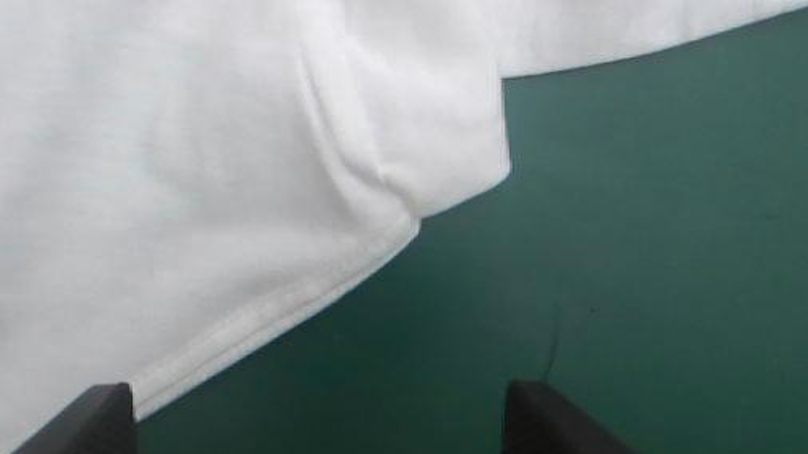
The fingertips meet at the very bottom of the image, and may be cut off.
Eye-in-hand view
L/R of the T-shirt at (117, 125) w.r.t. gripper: left
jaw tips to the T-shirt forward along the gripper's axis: 8.1 cm
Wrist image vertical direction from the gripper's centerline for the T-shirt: up
